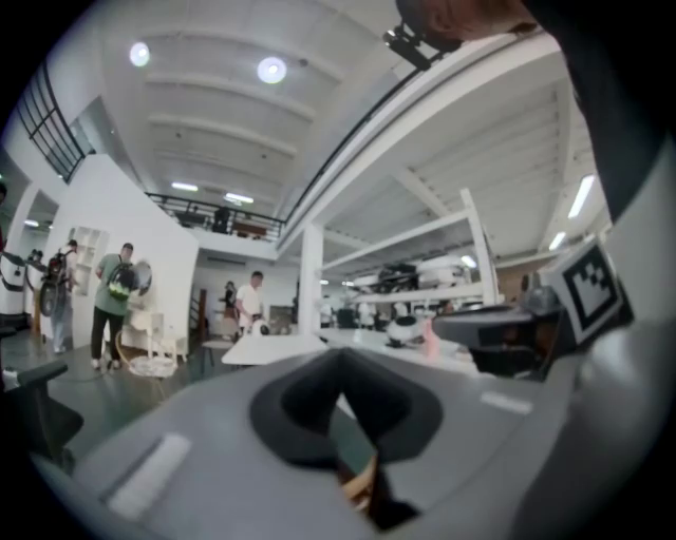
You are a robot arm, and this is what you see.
From the camera, how far is the spot at pixel (243, 190)?
Answer: About 5.91 m.
From where this photo was taken, how far away is the spot at pixel (196, 217)?
Answer: About 3.47 m.
i need the depth for the table at (264, 347)
Answer: About 1.04 m.
